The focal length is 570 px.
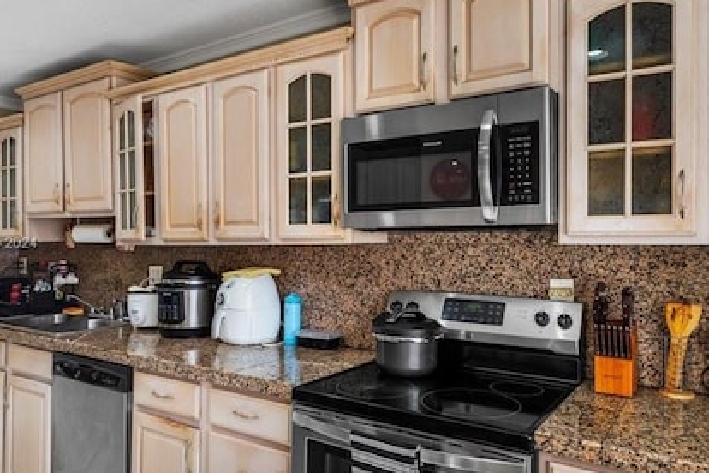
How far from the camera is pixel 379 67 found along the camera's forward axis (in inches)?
81.5

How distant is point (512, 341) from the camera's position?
1960 millimetres

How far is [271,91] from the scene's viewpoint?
7.90ft

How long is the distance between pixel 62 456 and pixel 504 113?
7.94ft

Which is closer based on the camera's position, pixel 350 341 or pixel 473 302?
pixel 473 302

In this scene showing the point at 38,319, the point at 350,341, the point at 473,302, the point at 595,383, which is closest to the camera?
the point at 595,383

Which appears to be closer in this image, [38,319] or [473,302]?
[473,302]

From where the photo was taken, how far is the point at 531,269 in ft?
6.66

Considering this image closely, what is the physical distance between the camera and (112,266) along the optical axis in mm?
3600

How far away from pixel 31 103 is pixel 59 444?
2.06 m

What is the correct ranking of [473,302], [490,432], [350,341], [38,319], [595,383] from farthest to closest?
1. [38,319]
2. [350,341]
3. [473,302]
4. [595,383]
5. [490,432]

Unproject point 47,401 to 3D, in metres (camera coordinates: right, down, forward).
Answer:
(-1.45, 0.78, 2.70)

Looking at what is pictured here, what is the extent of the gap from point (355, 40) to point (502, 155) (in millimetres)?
760

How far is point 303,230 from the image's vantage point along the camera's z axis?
7.58ft

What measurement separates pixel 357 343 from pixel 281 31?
5.01ft

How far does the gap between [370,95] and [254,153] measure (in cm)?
63

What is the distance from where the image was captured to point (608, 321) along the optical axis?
1749 mm

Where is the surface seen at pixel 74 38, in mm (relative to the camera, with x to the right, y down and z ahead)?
(-1421, -1005, 2928)

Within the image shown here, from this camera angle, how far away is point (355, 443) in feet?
5.39

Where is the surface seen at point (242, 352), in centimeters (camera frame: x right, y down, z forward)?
(-47, 49, 239)

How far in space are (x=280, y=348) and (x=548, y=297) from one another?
1156mm

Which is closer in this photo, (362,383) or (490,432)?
(490,432)

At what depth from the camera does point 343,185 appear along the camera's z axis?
216 centimetres
